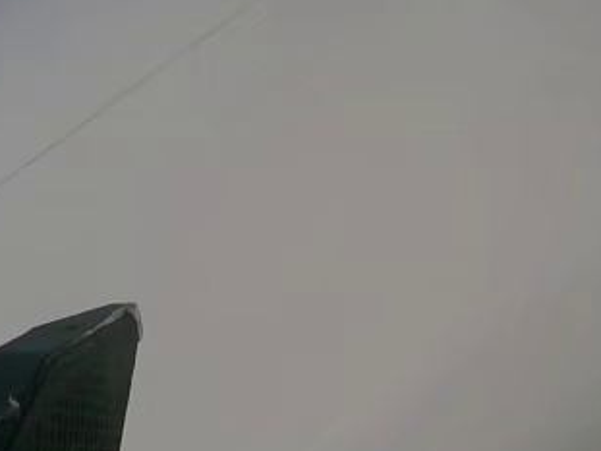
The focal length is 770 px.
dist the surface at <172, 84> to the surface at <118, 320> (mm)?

approximately 256 millimeters

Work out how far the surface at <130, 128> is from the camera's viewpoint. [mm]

approximately 333 millimeters

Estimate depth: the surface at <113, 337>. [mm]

approximately 92 millimeters

